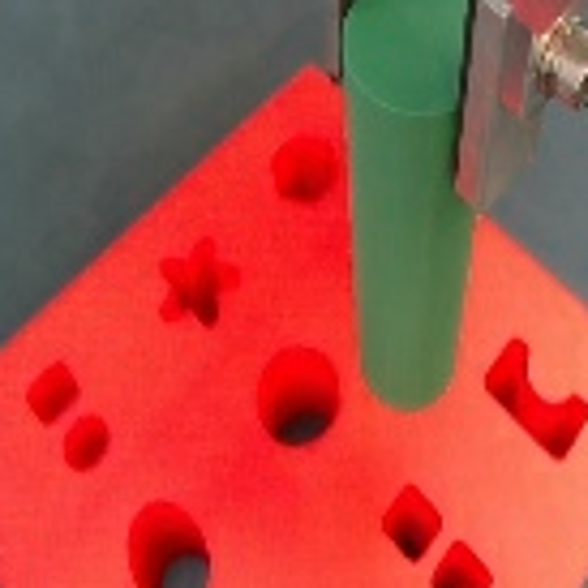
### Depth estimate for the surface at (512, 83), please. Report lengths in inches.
4.3 inches

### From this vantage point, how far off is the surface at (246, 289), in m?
0.317 metres

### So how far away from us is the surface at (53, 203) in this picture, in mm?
366 millimetres

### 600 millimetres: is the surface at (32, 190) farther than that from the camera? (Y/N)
N

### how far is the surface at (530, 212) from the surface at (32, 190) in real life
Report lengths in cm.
27.3 centimetres

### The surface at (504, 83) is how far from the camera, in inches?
4.4 inches

